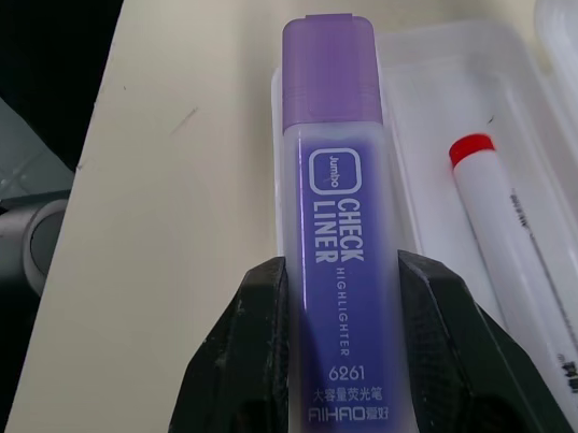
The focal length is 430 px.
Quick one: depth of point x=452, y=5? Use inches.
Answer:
About 7.2 in.
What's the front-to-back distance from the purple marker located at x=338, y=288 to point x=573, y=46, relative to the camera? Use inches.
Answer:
1.9 in.
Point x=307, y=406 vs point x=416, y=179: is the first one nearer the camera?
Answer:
Yes
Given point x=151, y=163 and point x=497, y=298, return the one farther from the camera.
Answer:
Point x=151, y=163, I'd say.
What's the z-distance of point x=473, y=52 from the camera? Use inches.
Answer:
Close to 6.5 in.
